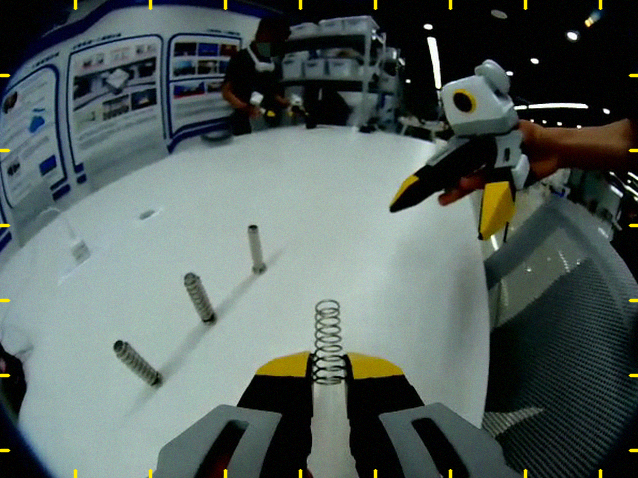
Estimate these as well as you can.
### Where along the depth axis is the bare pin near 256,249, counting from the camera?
Approximately 9.3in.

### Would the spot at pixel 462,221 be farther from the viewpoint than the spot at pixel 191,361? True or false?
true

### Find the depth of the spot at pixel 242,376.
Estimated at 5.9in.

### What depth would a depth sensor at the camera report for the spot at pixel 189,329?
About 7.1in from the camera.

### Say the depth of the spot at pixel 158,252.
Roughly 10.9in from the viewpoint.

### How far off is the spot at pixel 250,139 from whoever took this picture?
It's about 41.0in away.

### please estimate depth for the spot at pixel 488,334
The depth is 6.9in.

